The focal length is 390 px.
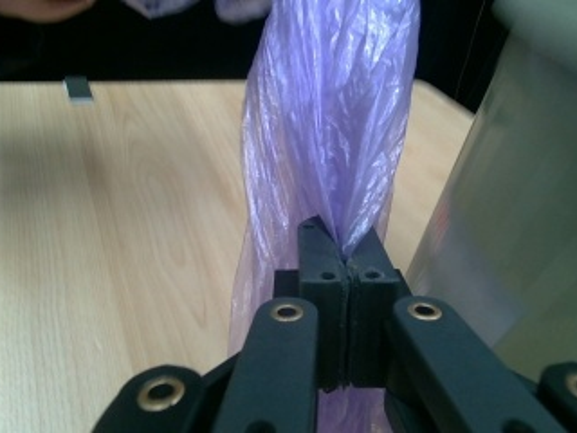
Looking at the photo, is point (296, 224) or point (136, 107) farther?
point (136, 107)

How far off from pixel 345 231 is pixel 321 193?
1.4 cm

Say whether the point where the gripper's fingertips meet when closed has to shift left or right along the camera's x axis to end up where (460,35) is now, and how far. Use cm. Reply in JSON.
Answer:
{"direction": "right", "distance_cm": 60.5}

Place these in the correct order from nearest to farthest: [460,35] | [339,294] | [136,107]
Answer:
1. [339,294]
2. [136,107]
3. [460,35]

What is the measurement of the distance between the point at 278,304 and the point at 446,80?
1.638 m

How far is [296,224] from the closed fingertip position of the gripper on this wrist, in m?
0.012

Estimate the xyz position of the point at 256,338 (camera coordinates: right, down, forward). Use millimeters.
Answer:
(-5, 20, 63)

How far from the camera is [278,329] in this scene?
0.214ft

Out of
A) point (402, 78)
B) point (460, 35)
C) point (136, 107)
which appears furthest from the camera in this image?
point (460, 35)

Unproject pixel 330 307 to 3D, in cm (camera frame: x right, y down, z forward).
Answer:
(0.9, 1.9, 8.0)

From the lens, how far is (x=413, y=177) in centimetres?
39.3

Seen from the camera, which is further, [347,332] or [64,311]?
[64,311]

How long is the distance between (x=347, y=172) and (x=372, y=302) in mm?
39

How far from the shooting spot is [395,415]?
0.072 m

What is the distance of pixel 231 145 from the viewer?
1.222ft

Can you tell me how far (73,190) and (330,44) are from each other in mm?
250

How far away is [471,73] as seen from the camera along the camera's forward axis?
4.758 ft

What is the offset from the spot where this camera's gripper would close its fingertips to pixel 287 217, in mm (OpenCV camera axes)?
(-12, -6, 11)

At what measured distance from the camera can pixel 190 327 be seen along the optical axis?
223 millimetres

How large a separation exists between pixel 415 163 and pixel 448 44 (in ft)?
4.032

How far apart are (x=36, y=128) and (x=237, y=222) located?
0.652 ft

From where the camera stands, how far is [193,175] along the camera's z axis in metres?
0.328

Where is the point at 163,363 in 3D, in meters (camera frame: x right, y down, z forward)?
(-0.065, 0.077, 0.205)

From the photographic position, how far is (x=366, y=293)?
79 mm

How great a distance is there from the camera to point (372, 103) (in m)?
0.105

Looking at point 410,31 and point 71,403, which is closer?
point 410,31

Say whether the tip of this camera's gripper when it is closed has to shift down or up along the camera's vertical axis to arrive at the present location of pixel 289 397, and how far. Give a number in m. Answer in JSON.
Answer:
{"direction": "down", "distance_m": 0.017}
